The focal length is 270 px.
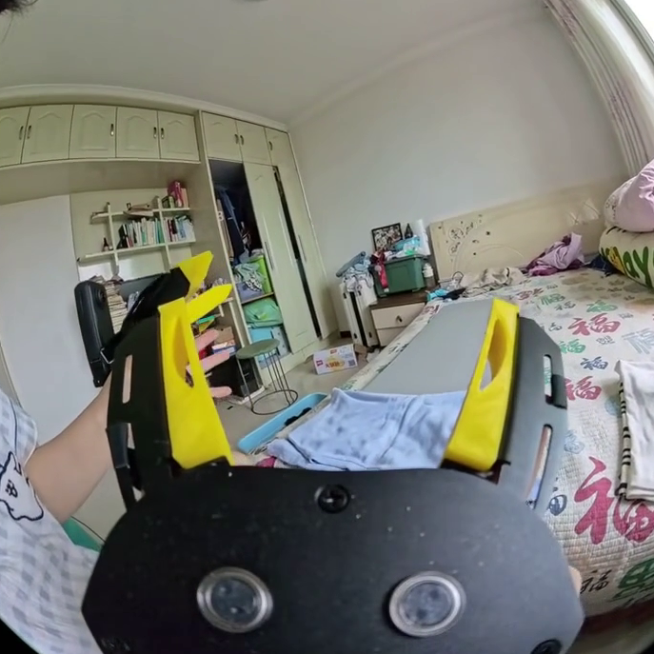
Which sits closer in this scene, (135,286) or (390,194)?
(135,286)

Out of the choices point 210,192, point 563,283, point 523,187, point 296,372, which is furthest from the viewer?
point 296,372

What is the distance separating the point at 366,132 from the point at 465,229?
185.7 centimetres

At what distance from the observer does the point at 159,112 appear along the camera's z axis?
2.105 m

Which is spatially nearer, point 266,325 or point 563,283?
point 563,283

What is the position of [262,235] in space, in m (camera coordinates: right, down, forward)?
(-0.836, -1.141, 3.220)

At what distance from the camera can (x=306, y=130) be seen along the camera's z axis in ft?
11.281

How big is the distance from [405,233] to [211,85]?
9.841 feet

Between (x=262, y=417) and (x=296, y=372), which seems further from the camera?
(x=296, y=372)

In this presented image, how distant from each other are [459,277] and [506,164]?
1.416 m

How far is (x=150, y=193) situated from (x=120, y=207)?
1.489 ft

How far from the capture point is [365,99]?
9.073 ft

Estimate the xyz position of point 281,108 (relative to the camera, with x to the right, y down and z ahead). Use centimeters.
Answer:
(-71.4, -312.6, 303.4)

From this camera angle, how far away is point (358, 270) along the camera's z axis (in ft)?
10.073

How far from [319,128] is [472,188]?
243.9 cm

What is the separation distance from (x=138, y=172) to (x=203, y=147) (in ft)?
2.711

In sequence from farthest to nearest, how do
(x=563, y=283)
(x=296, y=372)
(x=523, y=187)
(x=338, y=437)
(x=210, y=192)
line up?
(x=296, y=372), (x=210, y=192), (x=523, y=187), (x=563, y=283), (x=338, y=437)

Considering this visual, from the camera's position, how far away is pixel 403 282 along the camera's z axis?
9.488ft

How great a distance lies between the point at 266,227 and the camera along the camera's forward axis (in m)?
3.261

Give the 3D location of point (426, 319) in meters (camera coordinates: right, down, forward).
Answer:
(0.751, -0.047, 1.961)

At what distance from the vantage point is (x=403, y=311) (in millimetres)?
2700

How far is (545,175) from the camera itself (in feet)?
6.299

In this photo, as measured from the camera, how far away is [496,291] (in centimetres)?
198.2
